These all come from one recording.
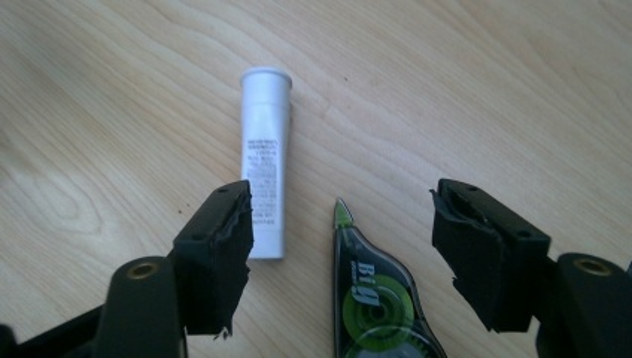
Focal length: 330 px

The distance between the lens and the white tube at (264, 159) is 14.5 centimetres.
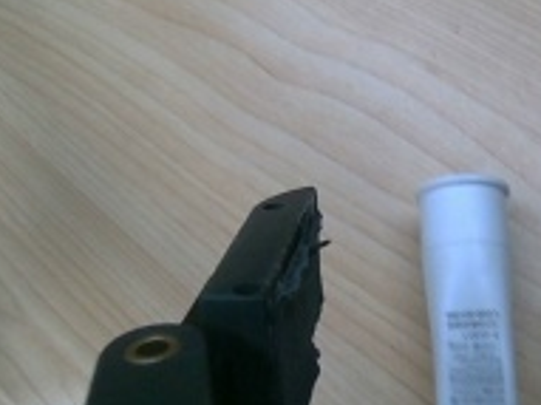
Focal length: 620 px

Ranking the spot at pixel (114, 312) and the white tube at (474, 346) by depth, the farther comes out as the spot at pixel (114, 312).
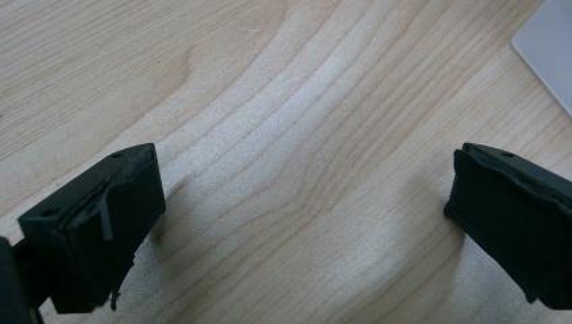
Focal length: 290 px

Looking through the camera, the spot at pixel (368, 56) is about 11.9 centimetres away.
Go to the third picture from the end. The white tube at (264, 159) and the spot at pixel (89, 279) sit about 9.8 centimetres from each other.
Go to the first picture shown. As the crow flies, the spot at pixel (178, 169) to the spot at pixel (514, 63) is 20.1 centimetres.
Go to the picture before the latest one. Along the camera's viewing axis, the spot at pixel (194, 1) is 23.0 centimetres out.
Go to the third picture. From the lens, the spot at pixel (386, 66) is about 11.7 centimetres away.
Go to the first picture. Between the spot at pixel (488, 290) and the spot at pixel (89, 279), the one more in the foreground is the spot at pixel (488, 290).
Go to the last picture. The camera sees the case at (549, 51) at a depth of 11.2 centimetres.
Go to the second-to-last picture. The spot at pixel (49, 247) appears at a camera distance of 20.7 centimetres.
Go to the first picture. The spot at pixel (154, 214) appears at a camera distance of 15.8 centimetres.
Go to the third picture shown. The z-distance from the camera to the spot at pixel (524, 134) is 10.7 centimetres.
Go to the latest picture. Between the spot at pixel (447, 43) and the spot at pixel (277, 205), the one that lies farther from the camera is the spot at pixel (447, 43).
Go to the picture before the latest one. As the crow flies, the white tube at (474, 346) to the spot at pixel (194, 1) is 15.7 centimetres.
